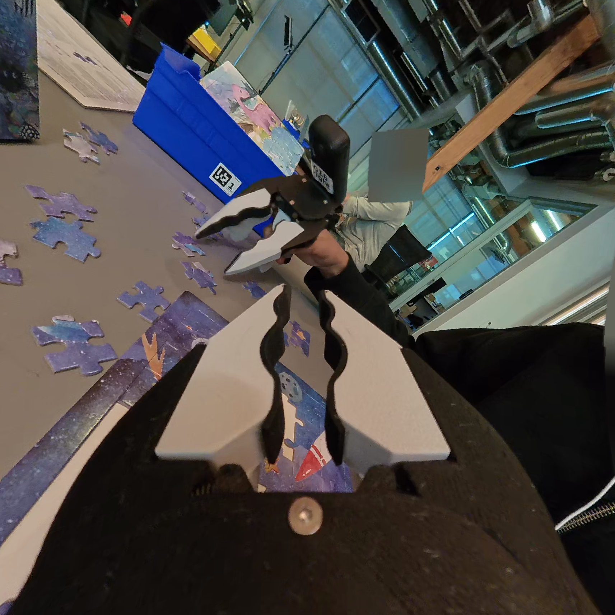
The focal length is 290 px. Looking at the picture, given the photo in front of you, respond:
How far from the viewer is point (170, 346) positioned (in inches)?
7.98

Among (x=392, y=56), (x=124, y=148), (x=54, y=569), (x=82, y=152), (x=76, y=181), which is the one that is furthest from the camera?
(x=392, y=56)

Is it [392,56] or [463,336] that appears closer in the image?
[463,336]

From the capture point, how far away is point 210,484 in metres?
0.06

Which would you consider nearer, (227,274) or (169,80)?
(227,274)

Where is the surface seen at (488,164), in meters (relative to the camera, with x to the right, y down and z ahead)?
(2.302, -1.786, 3.711)

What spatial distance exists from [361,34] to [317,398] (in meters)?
6.41

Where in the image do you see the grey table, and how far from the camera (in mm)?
[10, 414], 118 mm

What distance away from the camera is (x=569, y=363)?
31.4 centimetres

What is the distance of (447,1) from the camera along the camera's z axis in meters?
3.38

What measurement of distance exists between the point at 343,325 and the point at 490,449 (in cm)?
5.7

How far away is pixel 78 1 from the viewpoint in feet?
5.07

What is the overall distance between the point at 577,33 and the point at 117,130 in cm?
329.4

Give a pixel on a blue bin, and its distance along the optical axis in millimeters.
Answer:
(189, 130), 419 millimeters

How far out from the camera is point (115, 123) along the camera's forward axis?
0.37m

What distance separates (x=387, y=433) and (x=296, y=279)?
44.6 cm

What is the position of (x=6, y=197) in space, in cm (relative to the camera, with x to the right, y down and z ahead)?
(-18.7, -6.7, 18.6)

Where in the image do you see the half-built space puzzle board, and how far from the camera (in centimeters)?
(189, 332), 22.6 centimeters

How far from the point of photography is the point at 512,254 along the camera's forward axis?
13.253 feet

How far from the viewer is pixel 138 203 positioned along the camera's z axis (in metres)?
0.29
